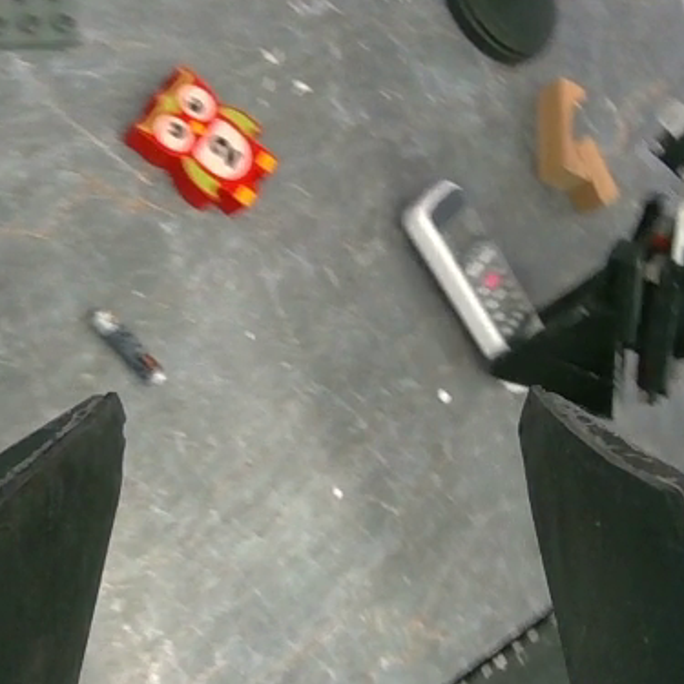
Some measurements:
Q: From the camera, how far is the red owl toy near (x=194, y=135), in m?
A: 0.39 meters
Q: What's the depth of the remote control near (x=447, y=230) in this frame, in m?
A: 0.49 meters
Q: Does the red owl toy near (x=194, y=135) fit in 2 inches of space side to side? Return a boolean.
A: false
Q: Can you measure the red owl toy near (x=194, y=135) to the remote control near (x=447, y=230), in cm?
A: 17 centimeters
